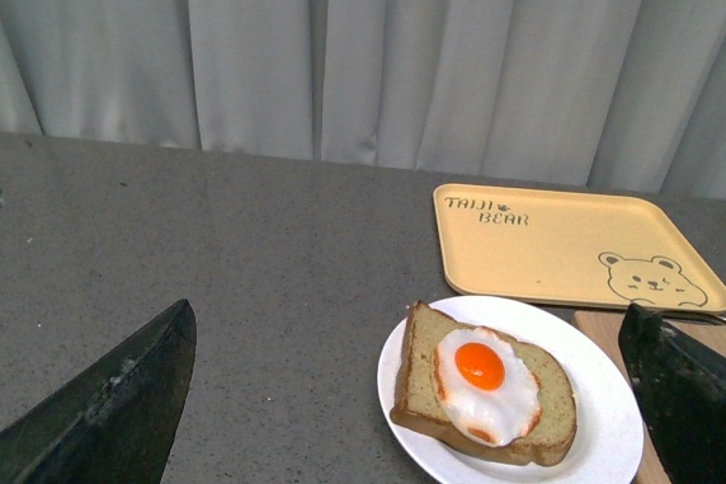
The side-to-side move that centers the gripper on the plate seen at column 599, row 466 is 160mm right.
Relative to where the jaws point in the wrist view, the plate seen at column 599, row 466 is 255mm down.
The forward distance from the fingertips along the gripper's pointing direction to the plate seen at column 599, row 466 is 141mm.
